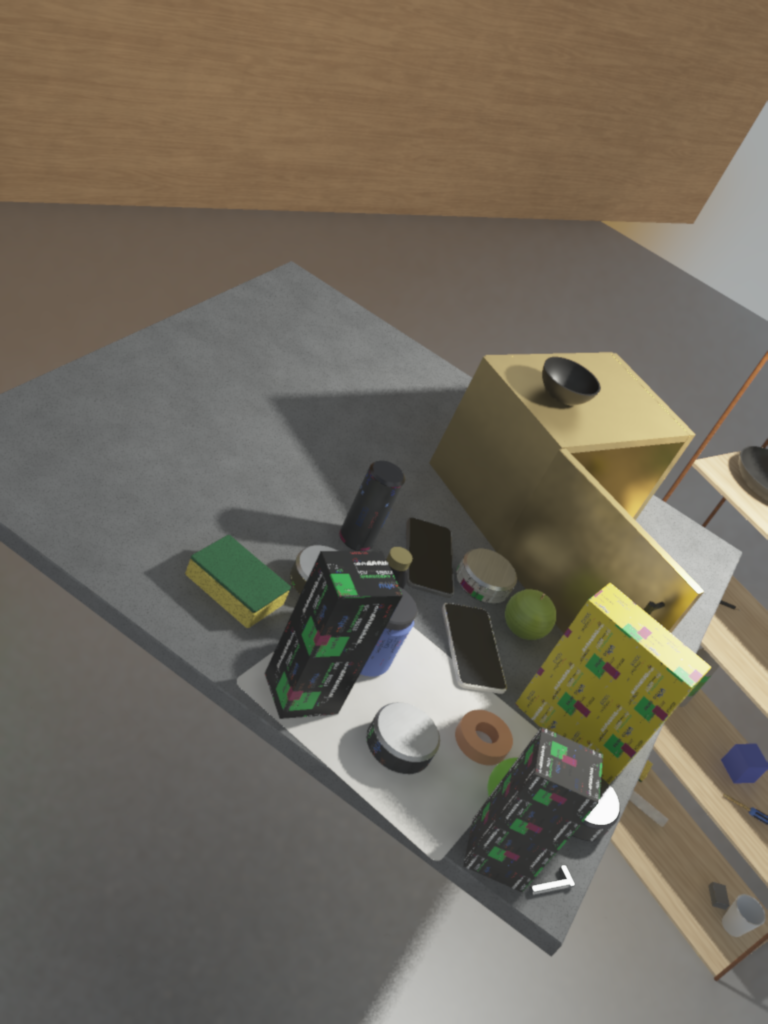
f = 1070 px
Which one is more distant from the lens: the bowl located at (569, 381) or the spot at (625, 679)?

bowl located at (569, 381)

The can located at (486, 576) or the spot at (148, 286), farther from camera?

spot at (148, 286)

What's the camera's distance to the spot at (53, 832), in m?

2.04

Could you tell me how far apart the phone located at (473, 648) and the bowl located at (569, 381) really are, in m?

0.46

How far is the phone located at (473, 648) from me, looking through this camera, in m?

1.46

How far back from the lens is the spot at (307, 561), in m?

1.42

